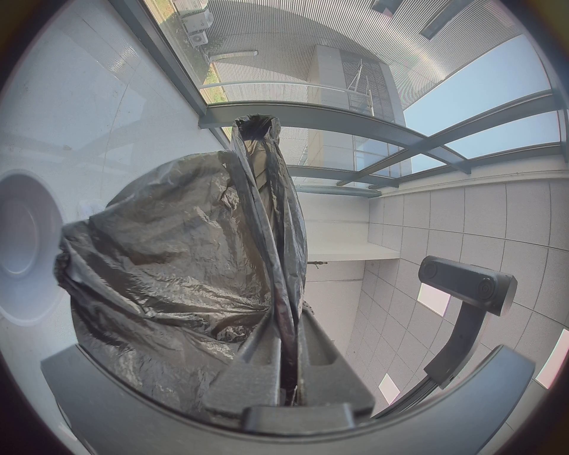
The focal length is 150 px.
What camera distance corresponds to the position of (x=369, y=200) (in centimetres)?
303.8

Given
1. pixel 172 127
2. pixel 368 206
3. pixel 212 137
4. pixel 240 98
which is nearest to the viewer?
pixel 172 127

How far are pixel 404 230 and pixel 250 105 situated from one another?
8.684 feet

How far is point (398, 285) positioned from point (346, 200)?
1.93 m

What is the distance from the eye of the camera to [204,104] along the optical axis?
2.728 feet

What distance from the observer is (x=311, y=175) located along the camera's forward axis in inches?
93.53

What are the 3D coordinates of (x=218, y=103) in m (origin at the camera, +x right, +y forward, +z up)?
(-0.483, 0.884, 0.913)

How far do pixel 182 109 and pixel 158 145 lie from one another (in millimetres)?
337

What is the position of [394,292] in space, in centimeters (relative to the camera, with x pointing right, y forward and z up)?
(197.1, 226.8, -115.7)

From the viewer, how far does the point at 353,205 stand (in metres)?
3.05

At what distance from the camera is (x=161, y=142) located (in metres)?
0.59

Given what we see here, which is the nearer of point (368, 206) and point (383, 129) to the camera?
point (383, 129)

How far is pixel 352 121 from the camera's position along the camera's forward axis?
966 millimetres

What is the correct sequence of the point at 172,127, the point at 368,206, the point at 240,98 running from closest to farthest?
the point at 172,127 → the point at 240,98 → the point at 368,206

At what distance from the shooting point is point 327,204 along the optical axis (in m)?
3.06

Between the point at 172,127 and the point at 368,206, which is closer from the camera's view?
the point at 172,127

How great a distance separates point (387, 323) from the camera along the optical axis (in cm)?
229.0

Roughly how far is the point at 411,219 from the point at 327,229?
1.54 m

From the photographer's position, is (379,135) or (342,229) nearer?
(379,135)

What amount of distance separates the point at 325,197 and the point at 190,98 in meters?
2.78

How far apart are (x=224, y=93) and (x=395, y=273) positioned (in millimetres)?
3268

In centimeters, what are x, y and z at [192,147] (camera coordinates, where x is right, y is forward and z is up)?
(-63.3, 89.0, 55.2)

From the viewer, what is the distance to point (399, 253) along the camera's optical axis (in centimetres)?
218.1
